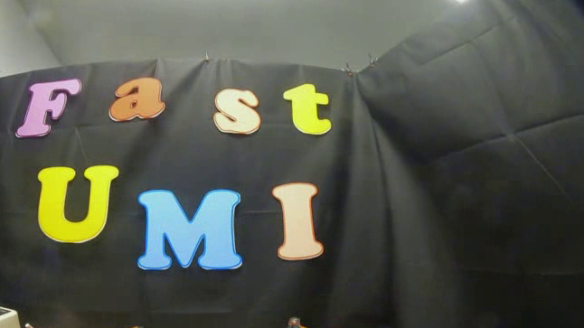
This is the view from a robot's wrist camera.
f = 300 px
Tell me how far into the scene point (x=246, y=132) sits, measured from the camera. Around 116.9 centimetres
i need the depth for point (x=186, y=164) Around 102.5 centimetres
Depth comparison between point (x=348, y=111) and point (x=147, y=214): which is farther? Point (x=348, y=111)
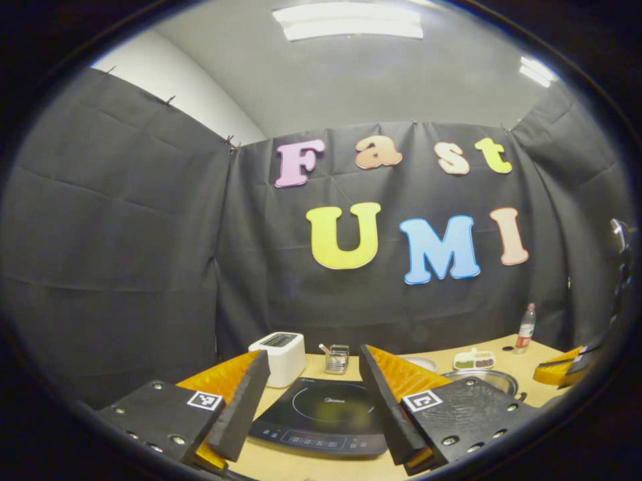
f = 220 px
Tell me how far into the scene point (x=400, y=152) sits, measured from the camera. Around 103.8 centimetres
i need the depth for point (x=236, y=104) Around 199.1 centimetres
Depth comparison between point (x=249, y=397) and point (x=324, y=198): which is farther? Point (x=324, y=198)
